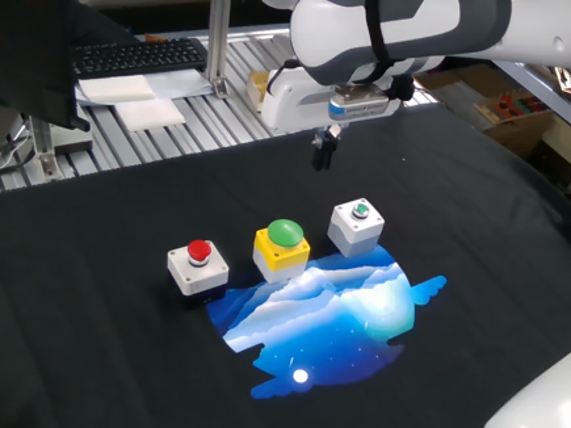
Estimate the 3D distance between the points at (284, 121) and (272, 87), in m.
0.047
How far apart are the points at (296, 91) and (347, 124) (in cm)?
12.0
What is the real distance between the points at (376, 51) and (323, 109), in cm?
25.2
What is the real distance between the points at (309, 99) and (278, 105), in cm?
4.3
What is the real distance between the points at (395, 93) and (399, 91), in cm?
0.7
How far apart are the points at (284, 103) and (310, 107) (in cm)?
4.1
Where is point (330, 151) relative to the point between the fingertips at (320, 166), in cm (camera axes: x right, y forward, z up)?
1.5, -2.5, 1.8
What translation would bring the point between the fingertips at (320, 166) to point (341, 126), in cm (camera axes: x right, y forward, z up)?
3.3, -5.1, 4.9
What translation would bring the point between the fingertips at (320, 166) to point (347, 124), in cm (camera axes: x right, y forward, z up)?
4.0, -4.9, 5.3
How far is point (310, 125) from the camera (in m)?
0.779
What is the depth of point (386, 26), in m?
0.510
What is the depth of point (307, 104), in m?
0.755
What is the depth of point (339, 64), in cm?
57.0
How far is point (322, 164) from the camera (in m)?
0.862
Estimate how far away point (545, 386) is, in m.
0.513
